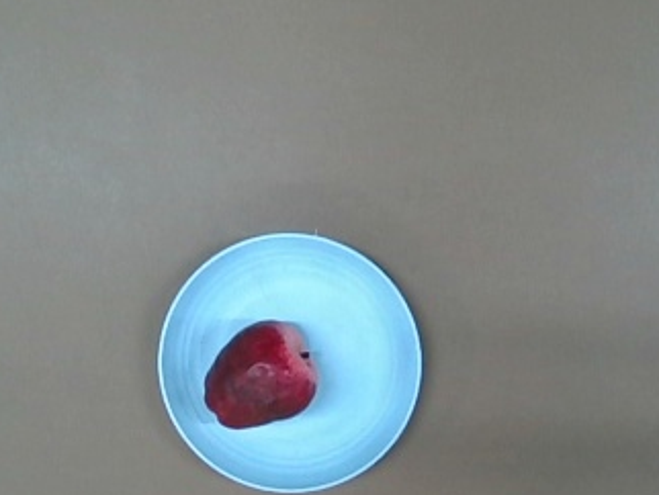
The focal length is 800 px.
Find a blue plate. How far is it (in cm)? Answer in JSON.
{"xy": [308, 281], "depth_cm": 60.9}
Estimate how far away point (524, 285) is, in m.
0.62
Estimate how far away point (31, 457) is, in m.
0.63
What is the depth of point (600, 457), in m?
0.64
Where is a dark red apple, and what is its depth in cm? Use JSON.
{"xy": [262, 379], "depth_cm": 55.9}
